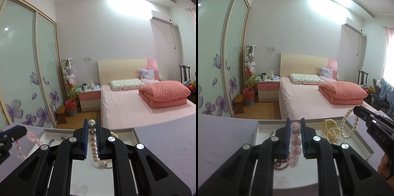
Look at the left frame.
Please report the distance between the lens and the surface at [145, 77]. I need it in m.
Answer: approximately 1.840 m
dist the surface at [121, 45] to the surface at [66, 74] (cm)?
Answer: approximately 138.6 cm
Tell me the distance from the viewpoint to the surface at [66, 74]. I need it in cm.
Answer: approximately 187.7 cm
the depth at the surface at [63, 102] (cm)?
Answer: approximately 208.1 cm
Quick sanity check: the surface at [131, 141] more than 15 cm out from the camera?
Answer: yes
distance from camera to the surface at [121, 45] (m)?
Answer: approximately 1.833 m
